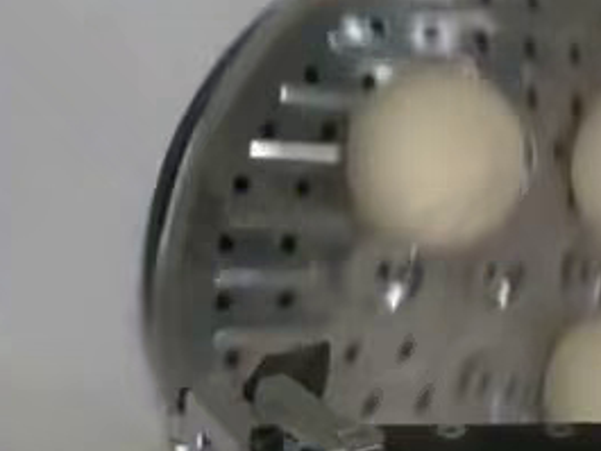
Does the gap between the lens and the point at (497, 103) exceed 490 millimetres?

no

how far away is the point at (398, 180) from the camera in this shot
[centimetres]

Its depth is about 28.4 centimetres.

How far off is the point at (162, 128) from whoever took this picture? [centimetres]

44.3 centimetres or so.

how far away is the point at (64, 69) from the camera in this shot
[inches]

Maybe 17.0 inches.

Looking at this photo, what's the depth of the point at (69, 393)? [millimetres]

Depth: 443 millimetres.

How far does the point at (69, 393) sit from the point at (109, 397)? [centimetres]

Looks like 2.1 centimetres.

